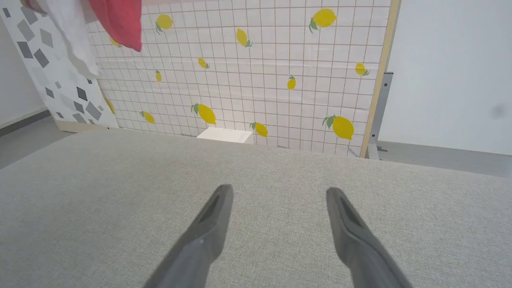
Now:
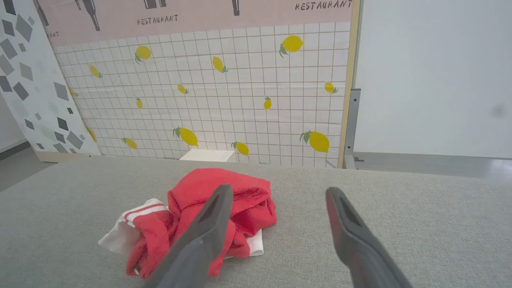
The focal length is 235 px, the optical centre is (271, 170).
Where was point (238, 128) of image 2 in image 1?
[259, 108]
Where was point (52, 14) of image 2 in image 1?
out of view
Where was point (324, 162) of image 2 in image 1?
[346, 150]
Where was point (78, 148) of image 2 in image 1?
[97, 119]
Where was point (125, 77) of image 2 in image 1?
[144, 48]
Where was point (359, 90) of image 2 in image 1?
[391, 74]
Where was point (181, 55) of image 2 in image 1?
[203, 26]
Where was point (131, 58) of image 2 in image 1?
[152, 27]
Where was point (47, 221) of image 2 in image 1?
[62, 195]
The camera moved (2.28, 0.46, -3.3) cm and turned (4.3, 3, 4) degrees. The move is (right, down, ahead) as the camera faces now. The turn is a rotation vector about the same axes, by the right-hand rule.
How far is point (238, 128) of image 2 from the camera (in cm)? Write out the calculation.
Match in image 1: (259, 108)
Lens distortion: small
Without the rotation = (259, 108) rotated by (-4.3, -3, -4) degrees = (243, 128)
Disparity in x = 243 - 238 = 5 px, too small to triangulate
Depth: about 100.5 cm
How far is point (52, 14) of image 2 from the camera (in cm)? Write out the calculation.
Match in image 1: out of view, so can't triangulate
Depth: about 91.3 cm
